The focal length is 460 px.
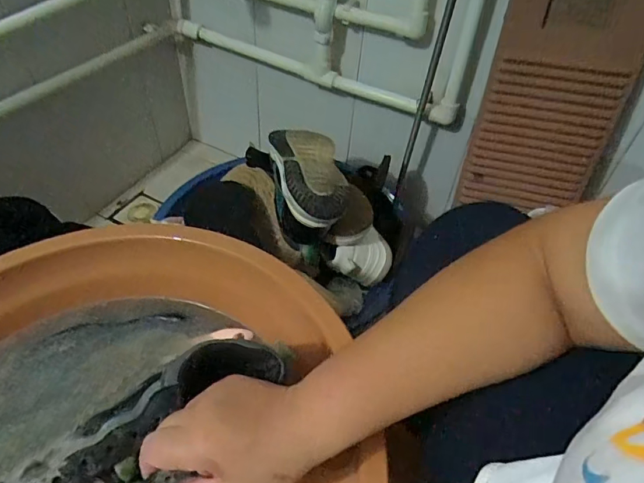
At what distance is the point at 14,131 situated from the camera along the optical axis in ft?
3.727

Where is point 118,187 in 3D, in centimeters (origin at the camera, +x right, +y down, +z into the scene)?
(-59.3, -15.7, 131.0)

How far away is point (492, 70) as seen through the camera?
706mm

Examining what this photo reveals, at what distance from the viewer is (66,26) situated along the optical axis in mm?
1057

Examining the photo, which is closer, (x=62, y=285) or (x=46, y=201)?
(x=62, y=285)

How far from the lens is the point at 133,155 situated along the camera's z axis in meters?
1.286

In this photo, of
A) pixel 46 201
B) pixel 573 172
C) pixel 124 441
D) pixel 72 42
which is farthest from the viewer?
pixel 46 201

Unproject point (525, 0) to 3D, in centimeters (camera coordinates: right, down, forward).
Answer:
(31.4, -37.3, 70.9)

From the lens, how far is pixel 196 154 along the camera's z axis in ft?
4.322

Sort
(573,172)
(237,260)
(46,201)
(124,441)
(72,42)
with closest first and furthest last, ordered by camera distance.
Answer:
(124,441), (237,260), (573,172), (72,42), (46,201)

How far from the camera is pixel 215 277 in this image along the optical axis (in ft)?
1.736

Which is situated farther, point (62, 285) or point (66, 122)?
point (66, 122)

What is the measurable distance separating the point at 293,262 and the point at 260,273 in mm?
227

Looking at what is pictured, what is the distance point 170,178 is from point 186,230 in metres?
0.900

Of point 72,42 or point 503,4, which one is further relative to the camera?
point 72,42

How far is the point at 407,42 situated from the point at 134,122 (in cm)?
77.1

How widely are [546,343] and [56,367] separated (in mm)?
474

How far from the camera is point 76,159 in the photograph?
123.8 cm

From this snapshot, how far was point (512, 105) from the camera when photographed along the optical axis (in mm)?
731

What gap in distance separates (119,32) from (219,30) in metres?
0.248

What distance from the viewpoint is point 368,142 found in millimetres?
1154

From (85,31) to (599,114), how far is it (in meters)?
1.085

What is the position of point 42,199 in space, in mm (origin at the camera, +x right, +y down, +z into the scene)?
(-773, -116, 1245)
